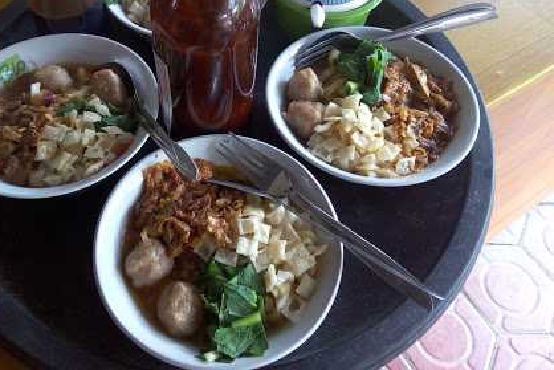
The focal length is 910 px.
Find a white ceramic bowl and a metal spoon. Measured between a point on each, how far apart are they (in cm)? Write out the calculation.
White ceramic bowl: pixel (35, 59), depth ≈ 74.4 cm
Metal spoon: pixel (398, 35), depth ≈ 74.8 cm
Offset in the image plane ≈ 29.9 cm
Depth offset = 74.8 − 74.4 = 0.4 cm
Straight-line distance = √(offset in the image plane² + depth offset²) = √(29.9² + 0.4²) = 29.9 cm
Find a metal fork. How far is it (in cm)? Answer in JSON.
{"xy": [322, 219], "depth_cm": 63.4}
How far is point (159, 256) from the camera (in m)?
0.636
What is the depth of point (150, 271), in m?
0.629
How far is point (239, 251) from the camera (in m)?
0.631
